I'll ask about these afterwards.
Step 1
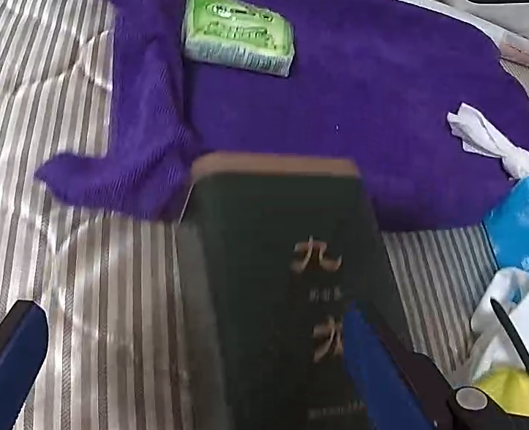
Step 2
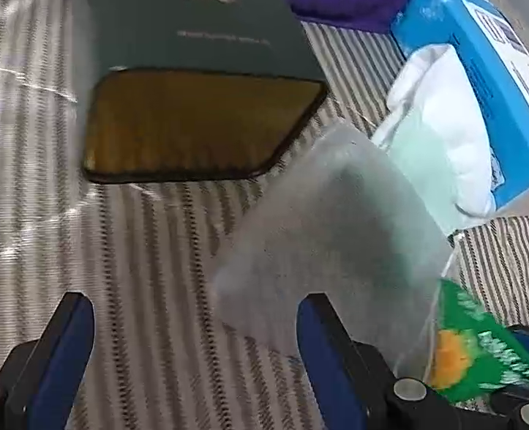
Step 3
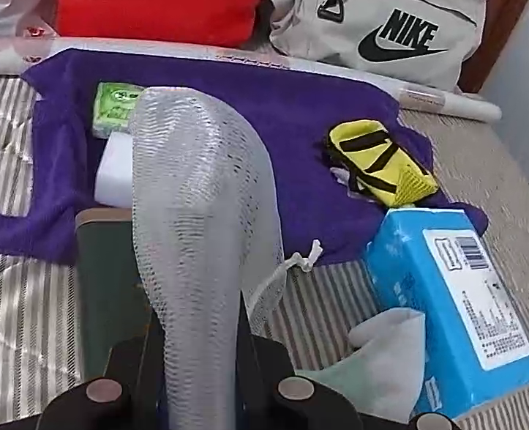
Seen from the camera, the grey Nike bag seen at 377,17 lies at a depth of 500 millimetres.
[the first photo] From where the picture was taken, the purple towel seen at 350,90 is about 326 millimetres away.
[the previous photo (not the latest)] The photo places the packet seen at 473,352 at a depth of 156 millimetres.
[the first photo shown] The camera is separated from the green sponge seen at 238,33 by 278 millimetres.
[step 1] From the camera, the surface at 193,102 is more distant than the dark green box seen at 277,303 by 111 millimetres.
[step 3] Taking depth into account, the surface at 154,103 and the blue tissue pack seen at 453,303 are 254 millimetres apart.
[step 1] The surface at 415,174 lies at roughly 298 millimetres from the camera.
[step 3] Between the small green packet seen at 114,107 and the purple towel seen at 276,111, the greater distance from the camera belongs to the purple towel.
